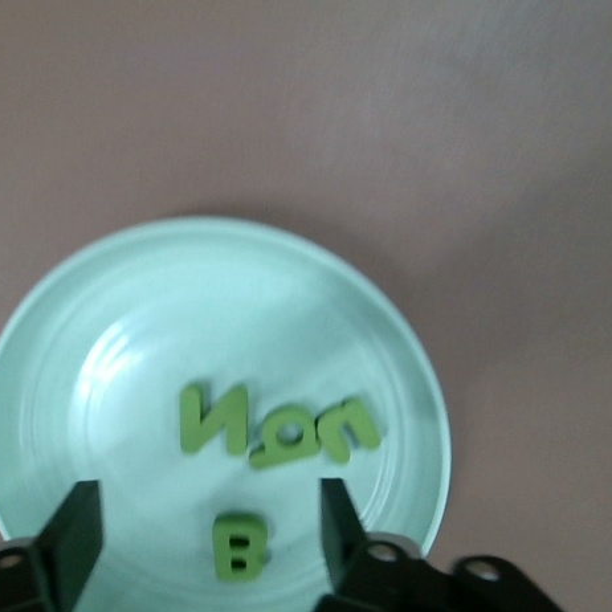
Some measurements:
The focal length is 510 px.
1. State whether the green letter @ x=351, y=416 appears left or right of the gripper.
Right
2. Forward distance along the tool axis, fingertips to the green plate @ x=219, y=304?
82 millimeters
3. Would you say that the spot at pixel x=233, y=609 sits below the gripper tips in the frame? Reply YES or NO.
YES
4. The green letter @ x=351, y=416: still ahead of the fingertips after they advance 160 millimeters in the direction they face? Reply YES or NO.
NO
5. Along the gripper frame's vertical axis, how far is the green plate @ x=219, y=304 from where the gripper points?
53 millimeters up
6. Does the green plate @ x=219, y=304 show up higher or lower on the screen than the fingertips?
Higher
